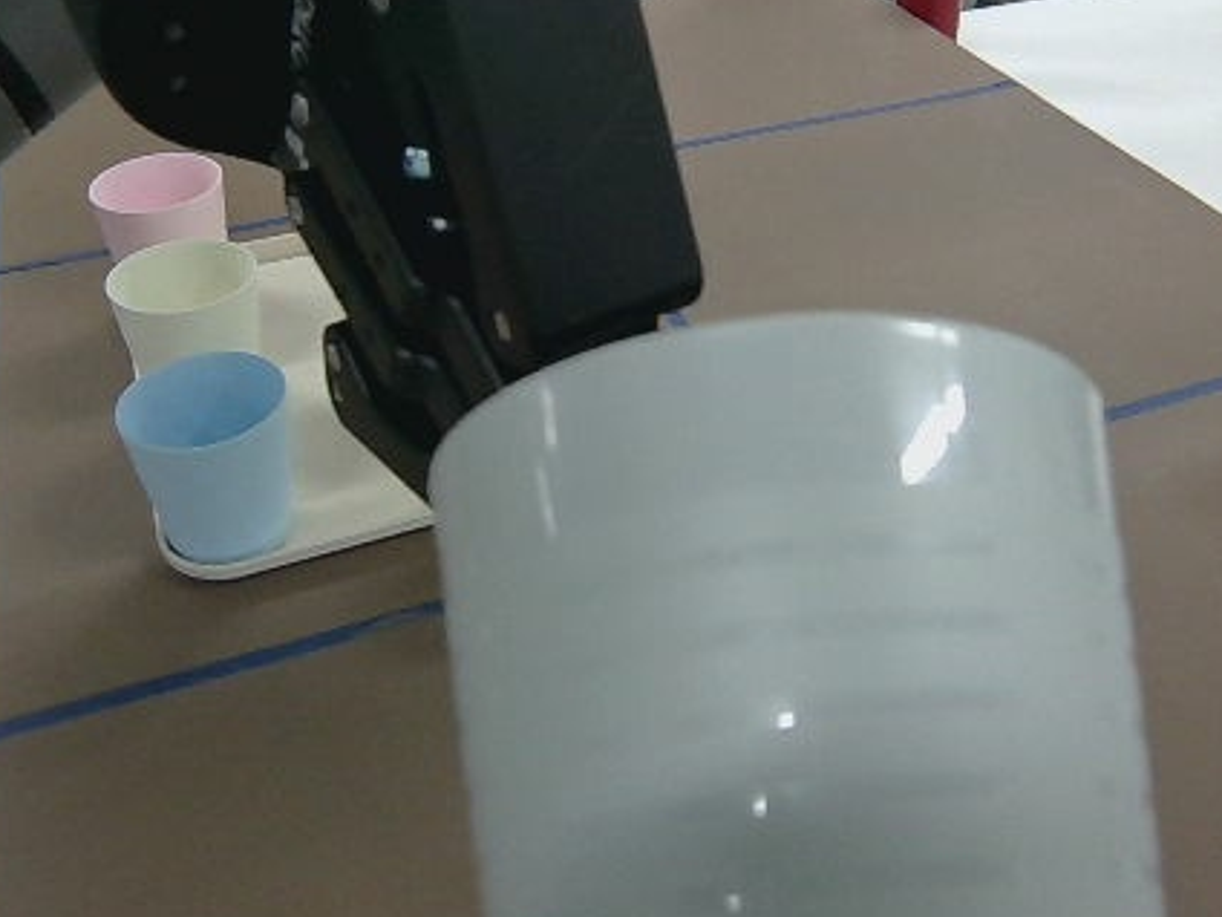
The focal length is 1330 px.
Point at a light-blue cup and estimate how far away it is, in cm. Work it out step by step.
Position in the image: (203, 422)
Edges: (198, 357), (213, 564)
Apparent size = √((213 - 198)² + (564 - 357)²) = 208 px
Real size ≈ 9.9 cm
Depth = focal length × real size / apparent size = 1330 × 9.9 / 208 = 63.3 cm
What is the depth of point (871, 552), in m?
0.15
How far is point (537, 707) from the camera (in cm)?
15.2
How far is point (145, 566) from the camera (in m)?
0.65
